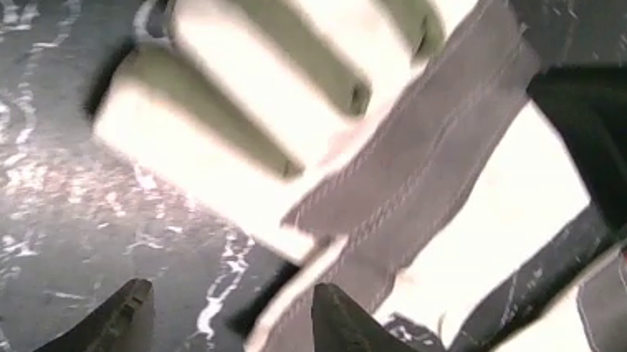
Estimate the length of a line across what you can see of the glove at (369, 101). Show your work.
Real size ~ 14.9 cm
Edge pixels: (213, 209), (508, 5)
Size in the image = sqrt((508 - 213)**2 + (209 - 5)**2) = 359 px
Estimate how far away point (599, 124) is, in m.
0.261
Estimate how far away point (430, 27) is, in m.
0.249
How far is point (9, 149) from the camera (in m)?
0.207
